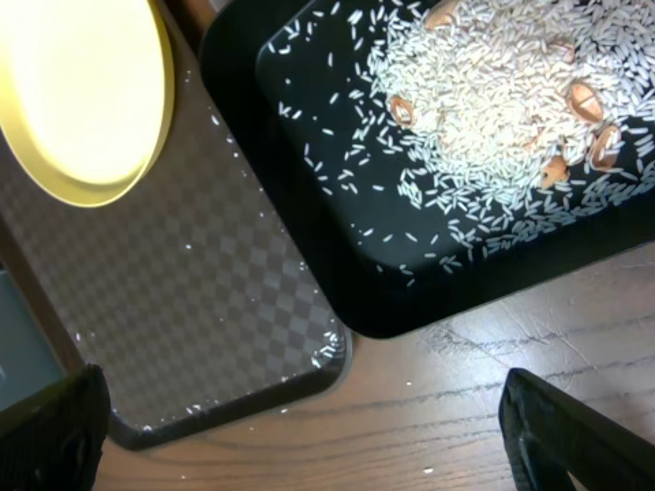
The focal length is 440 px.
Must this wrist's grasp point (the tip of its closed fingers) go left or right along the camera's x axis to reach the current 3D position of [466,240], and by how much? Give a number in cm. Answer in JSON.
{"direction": "right", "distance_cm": 7.8}

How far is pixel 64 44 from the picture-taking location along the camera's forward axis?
308 mm

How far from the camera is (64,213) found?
361 millimetres

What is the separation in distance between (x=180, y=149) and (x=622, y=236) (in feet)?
0.829

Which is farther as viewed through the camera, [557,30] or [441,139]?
[441,139]

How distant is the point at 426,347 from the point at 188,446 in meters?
0.242

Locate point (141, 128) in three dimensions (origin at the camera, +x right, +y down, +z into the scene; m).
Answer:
(-0.131, -0.082, 0.301)

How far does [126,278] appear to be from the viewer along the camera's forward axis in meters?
0.351

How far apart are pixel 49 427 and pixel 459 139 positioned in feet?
0.668

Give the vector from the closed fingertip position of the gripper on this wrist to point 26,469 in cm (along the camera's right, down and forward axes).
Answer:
(-4.6, 0.5, -2.1)

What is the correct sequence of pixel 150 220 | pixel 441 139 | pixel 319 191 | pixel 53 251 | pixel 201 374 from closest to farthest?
pixel 441 139
pixel 319 191
pixel 150 220
pixel 201 374
pixel 53 251

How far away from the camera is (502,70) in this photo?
0.205 m

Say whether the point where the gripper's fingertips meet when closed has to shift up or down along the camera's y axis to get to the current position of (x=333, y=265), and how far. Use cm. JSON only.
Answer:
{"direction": "up", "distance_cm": 2.3}

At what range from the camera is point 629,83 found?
0.190 m

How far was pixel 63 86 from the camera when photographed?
32.0 centimetres

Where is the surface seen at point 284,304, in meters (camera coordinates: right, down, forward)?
(-0.029, 0.039, 0.294)

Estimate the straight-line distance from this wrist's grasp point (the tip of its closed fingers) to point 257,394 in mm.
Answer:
248

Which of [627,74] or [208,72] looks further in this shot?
[208,72]

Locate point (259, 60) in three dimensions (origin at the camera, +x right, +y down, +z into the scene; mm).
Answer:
(-40, -108, 255)

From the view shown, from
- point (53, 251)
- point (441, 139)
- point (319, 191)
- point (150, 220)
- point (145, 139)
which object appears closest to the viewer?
point (441, 139)

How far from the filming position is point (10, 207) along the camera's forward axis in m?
0.391

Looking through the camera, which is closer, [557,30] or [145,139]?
[557,30]

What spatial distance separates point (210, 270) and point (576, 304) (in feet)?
0.735

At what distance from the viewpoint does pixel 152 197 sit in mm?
316

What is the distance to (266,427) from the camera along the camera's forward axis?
1.098 feet

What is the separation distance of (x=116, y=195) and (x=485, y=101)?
0.817 ft

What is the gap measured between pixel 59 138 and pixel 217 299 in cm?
18.2
